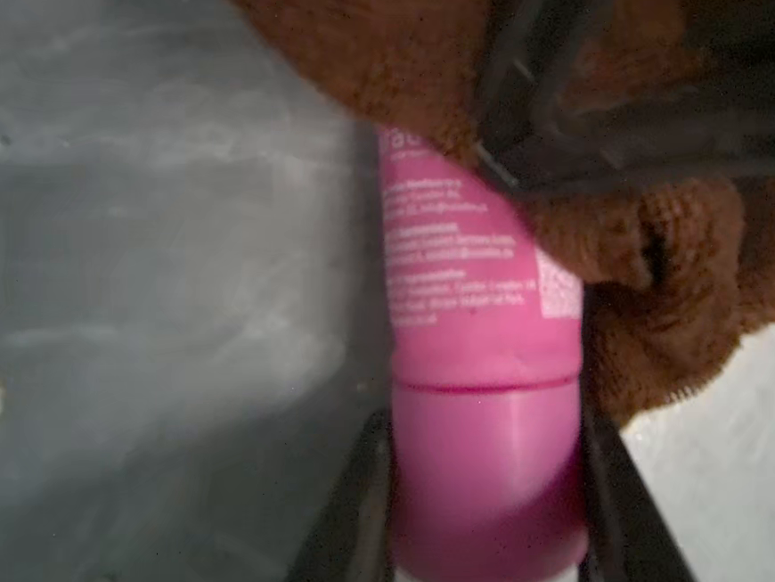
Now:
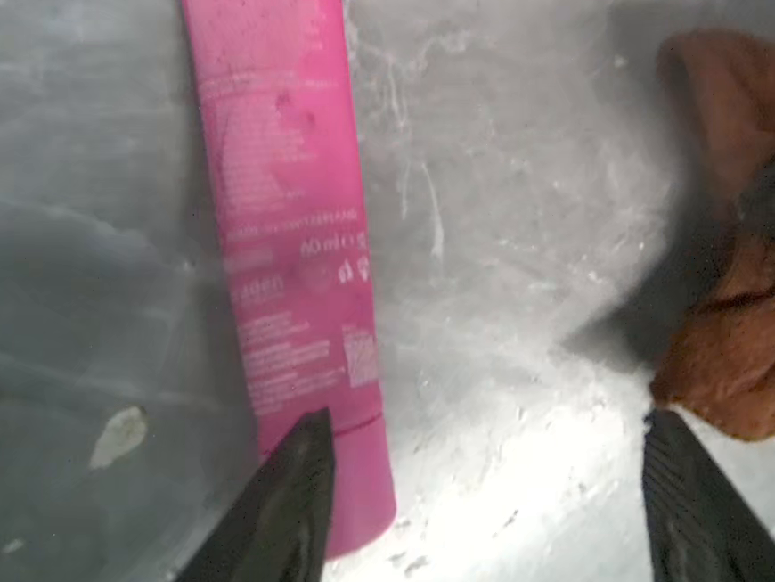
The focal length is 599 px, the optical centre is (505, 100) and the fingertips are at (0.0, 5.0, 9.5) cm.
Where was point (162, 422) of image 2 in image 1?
[25, 377]
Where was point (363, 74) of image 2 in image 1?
out of view
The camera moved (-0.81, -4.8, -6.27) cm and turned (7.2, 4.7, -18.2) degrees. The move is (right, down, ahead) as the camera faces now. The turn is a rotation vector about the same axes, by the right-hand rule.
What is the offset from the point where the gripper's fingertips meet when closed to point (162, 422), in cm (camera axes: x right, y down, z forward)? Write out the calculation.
Match in image 1: (25, 377)
Lens distortion: small
Corrected for the turn = (25, 377) rotated by (-7.2, -4.7, 18.2) degrees = (-178, 300)
Shift in x = -178 - 162 = -340 px
Pixels from centre = -178 - 505 = -683 px
Depth = (focal length · move right - pixels from centre · move ahead) / shift = (599 · (-0.81) - (-683) · (-6.27)) / (-340) = (-485.19 - 4282.41) / (-340) = -4767.6 / (-340) = 14.0 cm
Right of the camera ≈ -8.0 cm
Down from the camera ≈ 7.1 cm
From the fingertips = (right, down, depth) - fingertips = (-8.0, 7.1, 14.0) - (0.0, 5.0, 9.5) = (-8.0, 2.1, 4.5) cm
Between the fingers? no
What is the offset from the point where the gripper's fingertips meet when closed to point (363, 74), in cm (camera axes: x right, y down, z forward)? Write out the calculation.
Match in image 1: out of view, so can't triangulate
Estimated depth ≈ 17.9 cm
Right of the camera = (x - centre x) · depth / focal length = (363 - 505) · 17.9 / 599 = -4.2 cm
Down from the camera = (y - centre y) · depth / focal length = (74 - 100) · 17.9 / 599 = -0.8 cm
From the fingertips = (right, down, depth) - fingertips = (-4.2, -0.8, 17.9) - (0.0, 5.0, 9.5) = (-4.2, -5.8, 8.4) cm
Between the fingers? no
